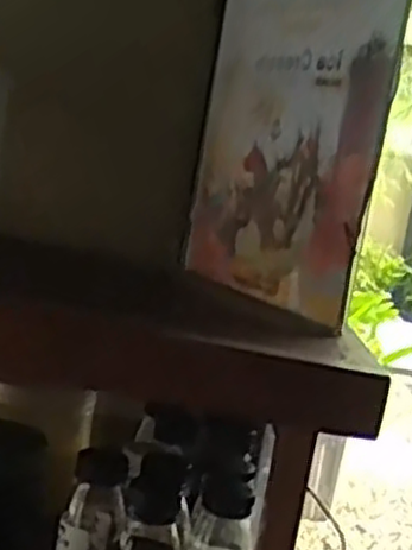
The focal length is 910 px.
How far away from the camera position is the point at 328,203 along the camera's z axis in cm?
55.3

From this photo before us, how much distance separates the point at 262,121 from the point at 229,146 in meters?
0.039

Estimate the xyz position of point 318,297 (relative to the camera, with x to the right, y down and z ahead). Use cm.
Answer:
(6.7, 1.4, 55.0)

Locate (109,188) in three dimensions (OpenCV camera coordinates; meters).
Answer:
(-0.090, -0.080, 0.850)

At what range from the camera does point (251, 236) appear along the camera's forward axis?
624mm

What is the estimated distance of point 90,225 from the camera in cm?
87.2

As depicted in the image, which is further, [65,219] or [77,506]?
[65,219]

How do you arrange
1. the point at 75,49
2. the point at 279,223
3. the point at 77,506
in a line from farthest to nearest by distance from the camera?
1. the point at 75,49
2. the point at 279,223
3. the point at 77,506

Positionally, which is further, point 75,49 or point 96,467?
point 75,49

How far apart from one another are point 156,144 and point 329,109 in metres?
0.287

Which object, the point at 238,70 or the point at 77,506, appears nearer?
the point at 77,506

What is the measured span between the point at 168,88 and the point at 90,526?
1.302 ft

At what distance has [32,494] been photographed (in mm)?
586

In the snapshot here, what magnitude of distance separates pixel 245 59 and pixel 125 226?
25.6cm

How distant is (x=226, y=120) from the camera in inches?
25.87

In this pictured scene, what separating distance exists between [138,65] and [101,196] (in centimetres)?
12.7

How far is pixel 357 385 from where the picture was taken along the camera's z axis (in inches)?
17.40

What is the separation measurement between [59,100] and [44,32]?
0.195 feet

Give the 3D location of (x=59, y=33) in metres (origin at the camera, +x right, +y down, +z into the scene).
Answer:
(-0.128, -0.209, 0.809)

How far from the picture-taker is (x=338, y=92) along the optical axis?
0.550m

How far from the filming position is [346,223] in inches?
21.08

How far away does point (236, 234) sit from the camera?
637 mm

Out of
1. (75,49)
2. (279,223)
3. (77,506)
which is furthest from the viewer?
(75,49)
